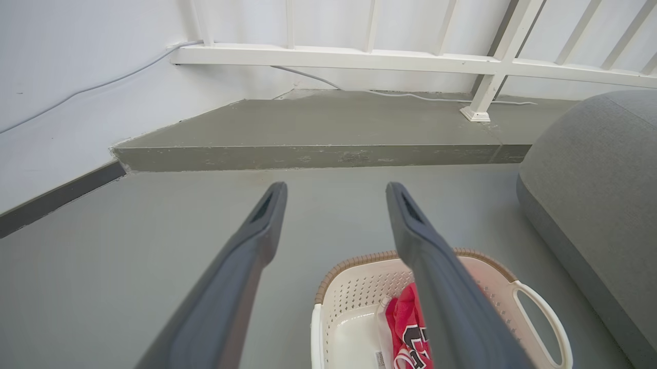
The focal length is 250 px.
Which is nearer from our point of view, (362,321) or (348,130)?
(362,321)

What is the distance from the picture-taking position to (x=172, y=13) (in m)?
0.533

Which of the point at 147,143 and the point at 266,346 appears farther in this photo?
the point at 147,143

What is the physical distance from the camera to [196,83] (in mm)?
659

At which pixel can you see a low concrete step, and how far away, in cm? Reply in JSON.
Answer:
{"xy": [318, 154], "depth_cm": 66.1}

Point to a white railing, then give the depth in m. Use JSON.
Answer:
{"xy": [410, 59], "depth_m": 0.646}

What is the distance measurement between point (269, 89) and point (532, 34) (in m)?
0.917

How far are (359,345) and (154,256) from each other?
415 millimetres

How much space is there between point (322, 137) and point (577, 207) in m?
0.544

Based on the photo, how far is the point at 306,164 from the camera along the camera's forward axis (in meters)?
0.677

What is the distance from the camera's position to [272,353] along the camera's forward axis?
0.383 m

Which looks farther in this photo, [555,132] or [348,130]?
[348,130]

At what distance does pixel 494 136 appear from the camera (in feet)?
2.426

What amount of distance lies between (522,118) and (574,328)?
67.4 centimetres

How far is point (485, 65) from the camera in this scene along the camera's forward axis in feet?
2.235

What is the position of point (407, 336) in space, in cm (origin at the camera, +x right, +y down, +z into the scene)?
(11.1, 22.5, 34.6)

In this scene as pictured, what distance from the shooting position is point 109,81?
1.607 ft

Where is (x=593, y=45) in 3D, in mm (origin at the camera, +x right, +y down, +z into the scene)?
(918, -455, 810)

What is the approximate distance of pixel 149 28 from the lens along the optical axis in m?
0.515
